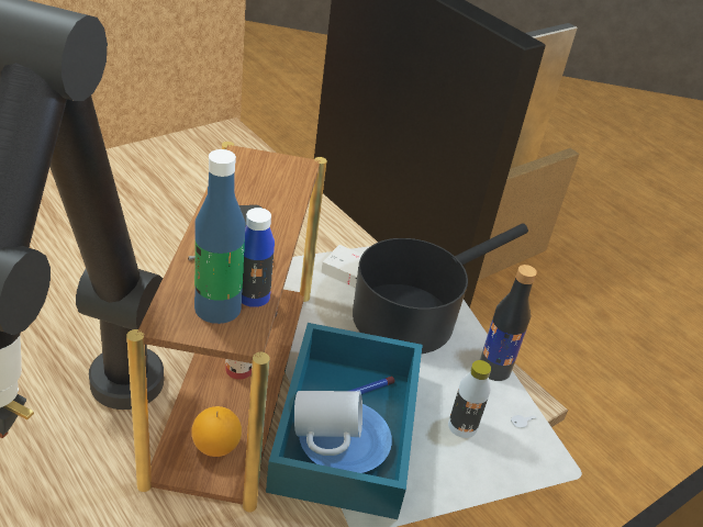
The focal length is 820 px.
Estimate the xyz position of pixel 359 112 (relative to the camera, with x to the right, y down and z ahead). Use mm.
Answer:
(27, -503, 2729)

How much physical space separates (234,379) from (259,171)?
349 mm

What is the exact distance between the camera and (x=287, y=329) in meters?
1.475

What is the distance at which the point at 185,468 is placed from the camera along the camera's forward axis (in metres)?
1.219

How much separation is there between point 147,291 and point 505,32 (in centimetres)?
135.6

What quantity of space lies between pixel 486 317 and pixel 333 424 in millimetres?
1669

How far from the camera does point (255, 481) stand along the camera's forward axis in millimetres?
1146

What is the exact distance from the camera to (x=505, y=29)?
2173 millimetres

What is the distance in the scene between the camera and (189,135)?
1972 mm

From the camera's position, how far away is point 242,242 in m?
0.983

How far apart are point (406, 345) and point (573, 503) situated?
3.764ft

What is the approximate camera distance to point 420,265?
159.3cm

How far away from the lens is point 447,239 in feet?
8.418

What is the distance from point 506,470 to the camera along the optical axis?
1308mm

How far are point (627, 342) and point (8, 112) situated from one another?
2.421 meters

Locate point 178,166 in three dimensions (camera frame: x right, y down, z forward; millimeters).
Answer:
(-395, -222, 1863)

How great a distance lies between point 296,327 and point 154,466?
14.97 inches

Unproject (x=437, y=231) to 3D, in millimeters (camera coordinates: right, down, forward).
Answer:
(272, -102, 2592)
